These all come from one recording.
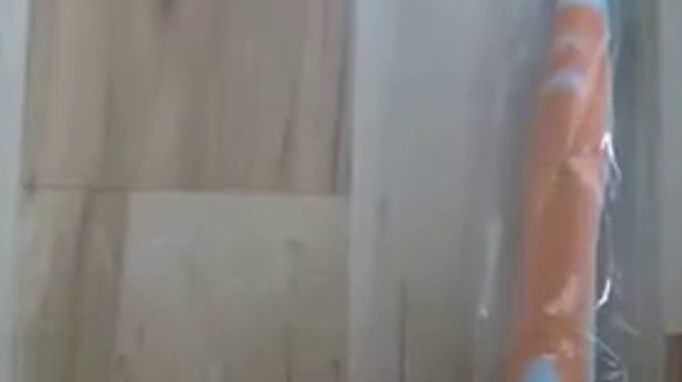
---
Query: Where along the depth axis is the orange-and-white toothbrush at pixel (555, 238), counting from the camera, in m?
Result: 0.10
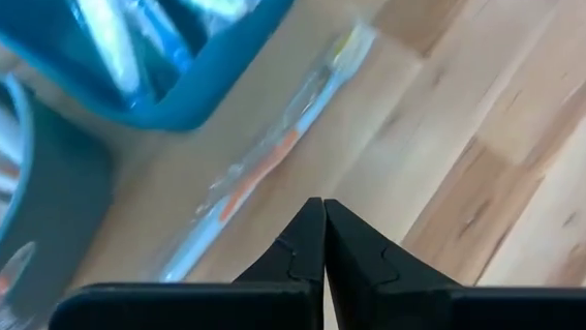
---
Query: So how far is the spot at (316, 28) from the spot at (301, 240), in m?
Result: 0.14
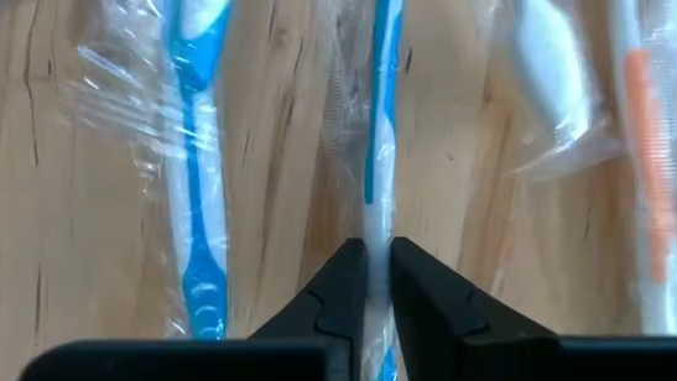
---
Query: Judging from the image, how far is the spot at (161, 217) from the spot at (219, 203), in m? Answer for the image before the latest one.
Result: 0.03
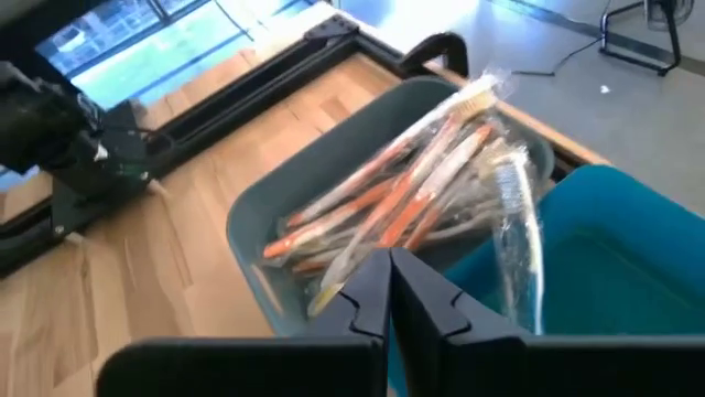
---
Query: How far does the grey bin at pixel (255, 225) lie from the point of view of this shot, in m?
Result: 0.27
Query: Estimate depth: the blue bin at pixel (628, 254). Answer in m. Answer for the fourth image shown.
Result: 0.24
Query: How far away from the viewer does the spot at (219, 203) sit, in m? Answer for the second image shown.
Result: 0.17
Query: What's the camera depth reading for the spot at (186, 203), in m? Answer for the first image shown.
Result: 0.11
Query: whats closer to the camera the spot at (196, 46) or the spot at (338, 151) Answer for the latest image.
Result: spot at (338, 151)
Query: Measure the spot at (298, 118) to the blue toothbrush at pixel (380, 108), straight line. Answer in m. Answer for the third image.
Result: 0.02
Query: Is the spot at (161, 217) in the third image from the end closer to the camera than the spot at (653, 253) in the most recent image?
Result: Yes.
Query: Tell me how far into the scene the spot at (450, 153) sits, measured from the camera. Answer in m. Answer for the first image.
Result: 0.10
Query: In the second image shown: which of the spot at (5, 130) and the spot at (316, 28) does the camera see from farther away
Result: spot at (316, 28)
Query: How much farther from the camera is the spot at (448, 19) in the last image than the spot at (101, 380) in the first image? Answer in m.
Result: 1.84
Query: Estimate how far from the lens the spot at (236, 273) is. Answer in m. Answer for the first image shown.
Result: 0.10
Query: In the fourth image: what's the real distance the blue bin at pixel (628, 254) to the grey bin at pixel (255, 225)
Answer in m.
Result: 0.26
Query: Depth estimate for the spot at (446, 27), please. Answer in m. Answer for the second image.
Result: 0.19
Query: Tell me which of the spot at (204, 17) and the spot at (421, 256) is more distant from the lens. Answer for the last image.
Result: spot at (204, 17)
